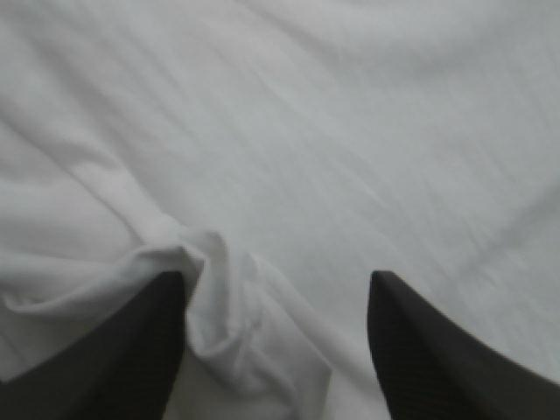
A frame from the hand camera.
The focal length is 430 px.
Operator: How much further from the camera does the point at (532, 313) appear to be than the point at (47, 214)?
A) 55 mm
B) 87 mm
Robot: A) 55 mm
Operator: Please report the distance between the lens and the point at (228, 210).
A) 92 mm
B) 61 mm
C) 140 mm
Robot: C) 140 mm
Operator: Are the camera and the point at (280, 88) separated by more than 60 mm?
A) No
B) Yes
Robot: B) Yes
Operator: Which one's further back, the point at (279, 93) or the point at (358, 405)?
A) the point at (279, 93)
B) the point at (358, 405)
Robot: B) the point at (358, 405)
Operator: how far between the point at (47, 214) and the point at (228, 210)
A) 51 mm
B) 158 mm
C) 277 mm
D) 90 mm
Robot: A) 51 mm
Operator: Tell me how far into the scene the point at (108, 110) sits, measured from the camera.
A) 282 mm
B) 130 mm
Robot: B) 130 mm
